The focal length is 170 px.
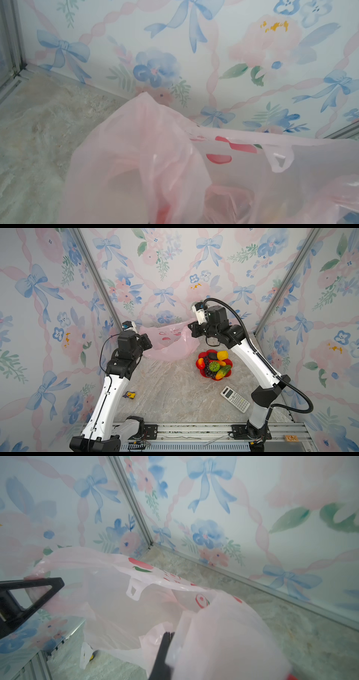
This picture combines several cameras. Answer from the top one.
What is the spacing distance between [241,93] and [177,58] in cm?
26.4

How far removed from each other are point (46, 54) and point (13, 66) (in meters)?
0.103

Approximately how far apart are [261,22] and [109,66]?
1.472ft

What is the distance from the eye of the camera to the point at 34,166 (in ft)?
1.187

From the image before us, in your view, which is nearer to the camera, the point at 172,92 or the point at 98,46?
the point at 98,46

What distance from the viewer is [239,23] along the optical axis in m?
0.446

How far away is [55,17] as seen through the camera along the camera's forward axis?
0.411 metres

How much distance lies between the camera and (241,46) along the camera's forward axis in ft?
1.621

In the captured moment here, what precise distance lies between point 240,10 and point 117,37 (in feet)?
1.075

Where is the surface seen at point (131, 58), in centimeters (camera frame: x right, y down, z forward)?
(-15.0, -15.4, 50.5)

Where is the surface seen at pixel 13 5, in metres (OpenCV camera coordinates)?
(-0.405, -0.244, 0.380)

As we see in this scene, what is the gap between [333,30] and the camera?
469 mm

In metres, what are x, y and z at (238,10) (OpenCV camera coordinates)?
(0.145, -0.238, 0.425)

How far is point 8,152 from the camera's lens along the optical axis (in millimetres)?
351

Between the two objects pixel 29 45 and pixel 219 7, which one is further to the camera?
pixel 29 45

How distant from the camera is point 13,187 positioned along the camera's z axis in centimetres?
32.8

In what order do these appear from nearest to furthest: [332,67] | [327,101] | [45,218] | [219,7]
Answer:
[45,218]
[219,7]
[332,67]
[327,101]

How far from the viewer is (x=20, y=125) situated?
0.388 metres

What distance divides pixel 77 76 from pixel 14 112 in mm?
198

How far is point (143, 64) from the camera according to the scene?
0.522 meters

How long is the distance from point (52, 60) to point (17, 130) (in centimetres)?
22.8

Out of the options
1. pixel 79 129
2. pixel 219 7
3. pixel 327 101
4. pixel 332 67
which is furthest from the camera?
pixel 327 101

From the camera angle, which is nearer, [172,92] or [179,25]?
[179,25]
